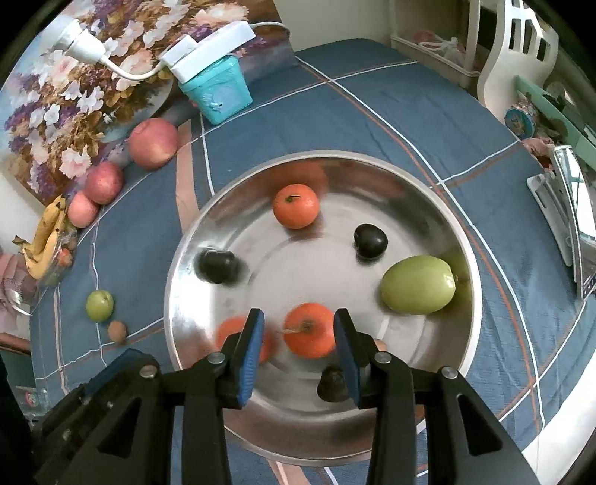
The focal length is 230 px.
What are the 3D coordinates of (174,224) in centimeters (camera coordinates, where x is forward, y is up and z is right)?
(21.8, 3.5, -13.1)

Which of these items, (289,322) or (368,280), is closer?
(289,322)

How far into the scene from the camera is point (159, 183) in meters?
0.25

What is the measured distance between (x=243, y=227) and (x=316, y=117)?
0.505ft

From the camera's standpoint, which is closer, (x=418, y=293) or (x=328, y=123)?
(x=418, y=293)

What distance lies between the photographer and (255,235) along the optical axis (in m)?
0.19

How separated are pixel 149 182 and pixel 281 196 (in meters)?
0.22

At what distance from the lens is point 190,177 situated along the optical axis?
0.23 meters

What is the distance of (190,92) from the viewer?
0.21 meters

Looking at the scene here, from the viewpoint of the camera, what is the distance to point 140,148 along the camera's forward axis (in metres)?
0.23

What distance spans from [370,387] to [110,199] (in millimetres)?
419

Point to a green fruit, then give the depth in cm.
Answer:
(418,284), 12.2 cm

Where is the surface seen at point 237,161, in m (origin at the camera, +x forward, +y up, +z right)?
(0.223, 0.100, -0.063)

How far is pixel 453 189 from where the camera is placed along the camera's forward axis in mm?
166

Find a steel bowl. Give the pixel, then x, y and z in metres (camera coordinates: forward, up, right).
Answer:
(440, 201), at (0.135, 0.038, 0.101)

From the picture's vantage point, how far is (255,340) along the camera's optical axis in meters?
0.09

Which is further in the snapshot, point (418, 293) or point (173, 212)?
point (173, 212)

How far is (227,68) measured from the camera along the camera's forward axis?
203mm

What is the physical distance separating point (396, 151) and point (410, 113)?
7.4 centimetres
